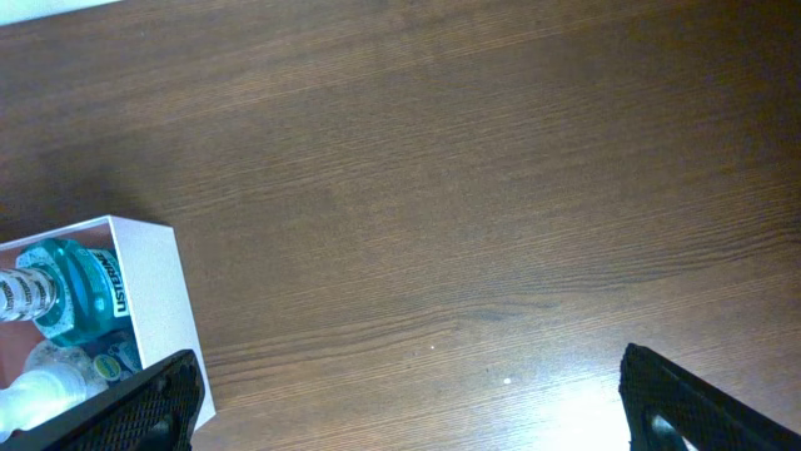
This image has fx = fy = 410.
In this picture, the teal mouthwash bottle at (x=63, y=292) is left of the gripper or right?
left
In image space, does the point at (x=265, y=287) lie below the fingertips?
no
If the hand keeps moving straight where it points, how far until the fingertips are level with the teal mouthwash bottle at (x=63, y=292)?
16 centimeters
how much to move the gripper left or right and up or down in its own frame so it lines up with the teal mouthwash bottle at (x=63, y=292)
23 centimeters left, 9 centimeters down
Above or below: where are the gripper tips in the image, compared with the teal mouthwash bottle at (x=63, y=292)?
below
